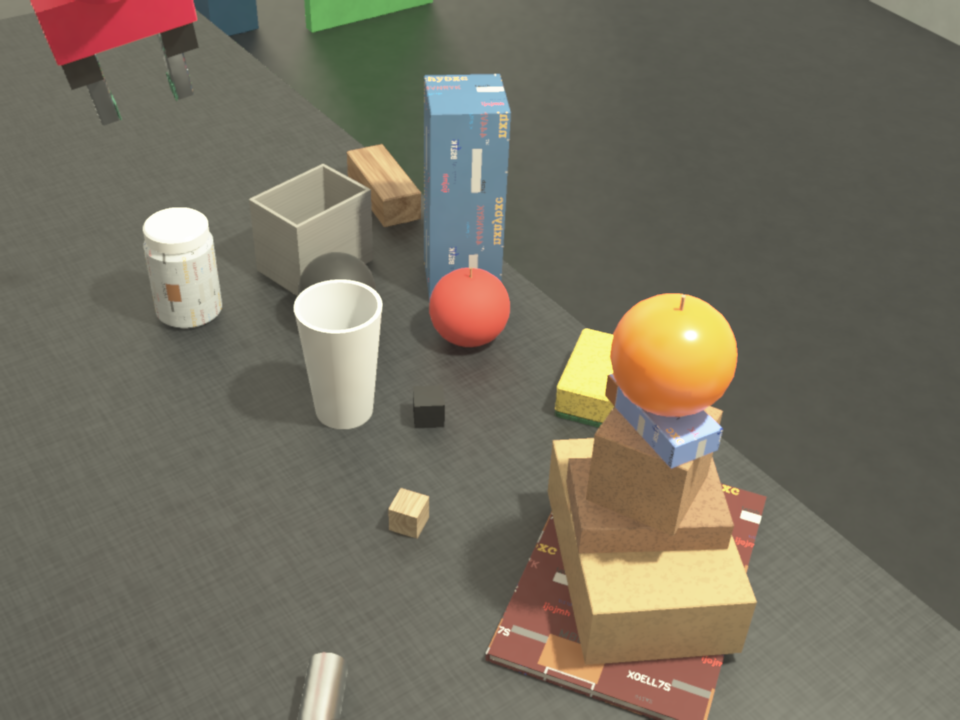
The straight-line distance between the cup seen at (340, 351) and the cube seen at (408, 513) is 14 cm.
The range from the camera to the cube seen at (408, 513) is 85 cm.
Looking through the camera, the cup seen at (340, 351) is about 89 cm away.
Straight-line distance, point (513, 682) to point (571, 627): 6 cm.
